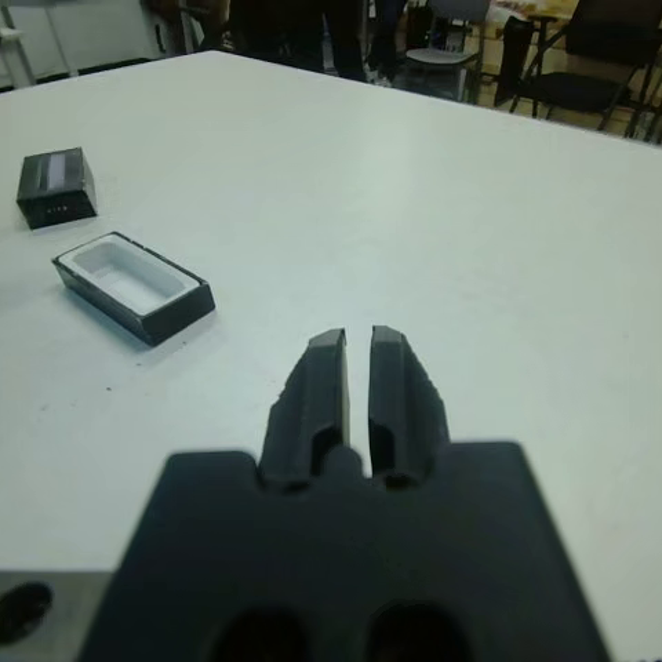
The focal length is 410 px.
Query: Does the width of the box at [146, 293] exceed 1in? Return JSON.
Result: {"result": true}
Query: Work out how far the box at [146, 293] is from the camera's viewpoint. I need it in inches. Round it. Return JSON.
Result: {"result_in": 11}
